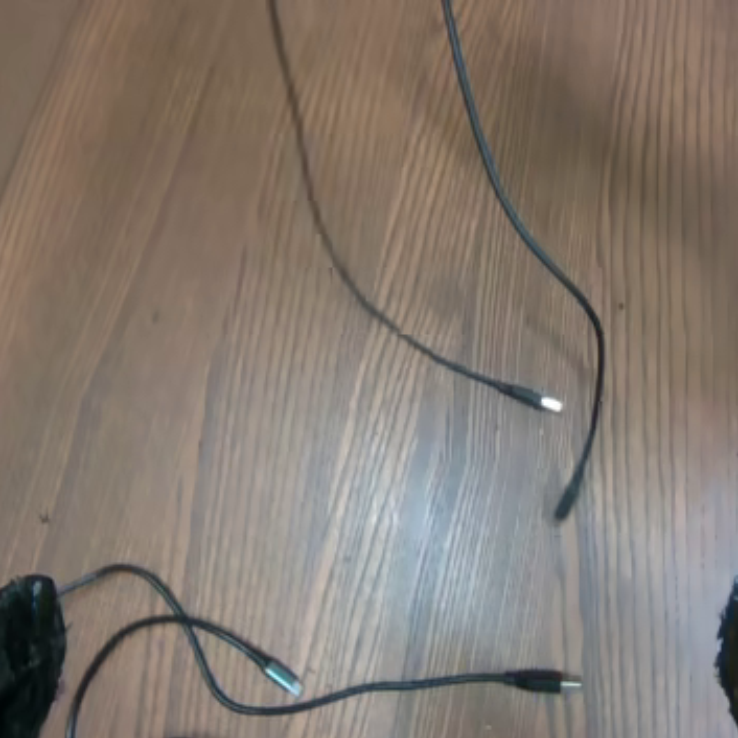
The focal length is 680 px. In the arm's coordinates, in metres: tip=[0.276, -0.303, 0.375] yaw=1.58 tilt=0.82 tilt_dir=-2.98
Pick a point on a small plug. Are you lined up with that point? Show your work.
Small plug: pixel (540, 680)
Spot straight below the gripper: (489, 623)
Offset right in the picture ≈ 0.032 m
Offset up in the picture ≈ -0.034 m
Picture right, in the arm's axes = (cos(yaw), sin(yaw)) = (cos(1.58), sin(1.58)) = (-0.009, 1.000)
Picture up, in the arm's axes = (-sin(yaw), cos(yaw)) = (-1.000, -0.009)
Move = offset right × picture right + offset up × picture up = 0.032 × (-0.009, 1.000) + (-0.034) × (-1.000, -0.009) = (0.034, 0.032) m
New position = tip + move = (0.276, -0.303) + (0.034, 0.032) = (0.310, -0.271) m
Distance to move = √(0.034² + 0.032²) = 0.047 m
Lined up (within 0.02 m)? 0.047 ≥ 0.02, so no
